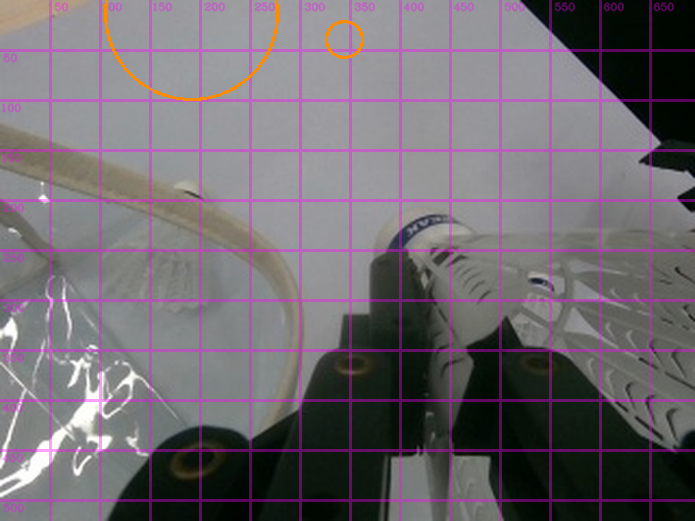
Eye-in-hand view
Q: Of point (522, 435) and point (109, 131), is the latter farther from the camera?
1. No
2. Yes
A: 2. Yes
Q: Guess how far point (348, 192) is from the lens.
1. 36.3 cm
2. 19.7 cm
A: 1. 36.3 cm
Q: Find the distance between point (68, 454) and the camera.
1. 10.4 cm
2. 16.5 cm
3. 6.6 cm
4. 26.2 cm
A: 4. 26.2 cm
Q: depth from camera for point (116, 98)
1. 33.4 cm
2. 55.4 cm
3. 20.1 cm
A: 1. 33.4 cm
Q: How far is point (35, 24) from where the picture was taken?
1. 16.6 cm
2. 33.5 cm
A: 2. 33.5 cm
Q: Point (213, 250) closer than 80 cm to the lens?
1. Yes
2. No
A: 1. Yes
